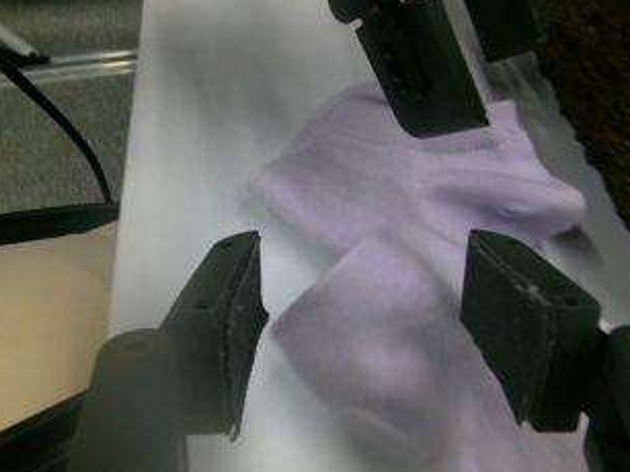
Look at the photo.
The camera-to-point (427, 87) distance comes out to 11.8 centimetres.
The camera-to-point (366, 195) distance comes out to 15.9 centimetres.
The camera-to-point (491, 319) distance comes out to 8.5 centimetres.
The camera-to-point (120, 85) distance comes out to 115.3 centimetres.
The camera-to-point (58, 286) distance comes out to 25.9 centimetres.
